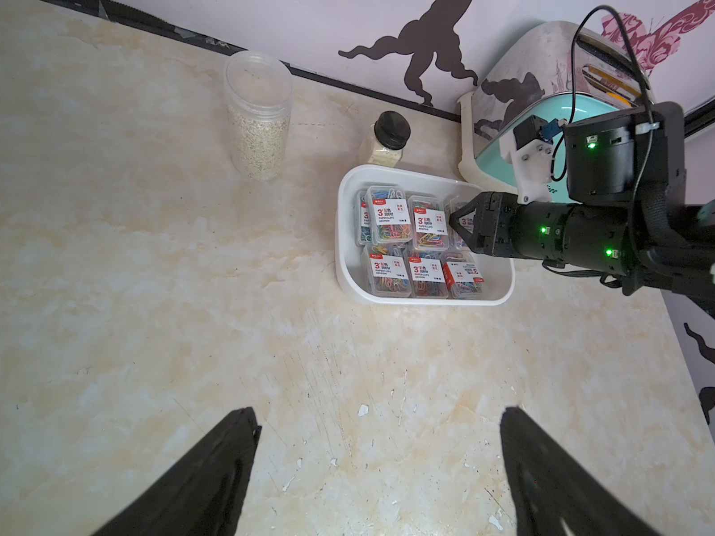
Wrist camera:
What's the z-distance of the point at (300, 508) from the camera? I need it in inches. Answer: 11.8
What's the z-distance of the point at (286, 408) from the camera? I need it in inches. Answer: 12.7
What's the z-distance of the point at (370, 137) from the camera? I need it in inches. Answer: 14.1
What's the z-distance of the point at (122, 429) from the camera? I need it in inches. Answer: 11.0
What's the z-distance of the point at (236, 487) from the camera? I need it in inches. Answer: 4.3
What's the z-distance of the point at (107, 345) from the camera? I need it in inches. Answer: 11.5
